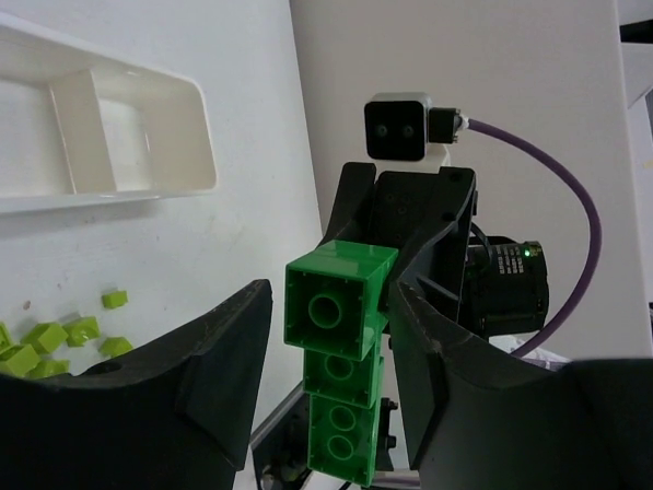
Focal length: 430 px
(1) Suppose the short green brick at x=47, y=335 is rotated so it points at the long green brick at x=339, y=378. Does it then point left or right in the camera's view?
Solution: Right
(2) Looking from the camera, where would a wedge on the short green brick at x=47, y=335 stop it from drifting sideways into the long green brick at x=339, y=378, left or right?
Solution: Right
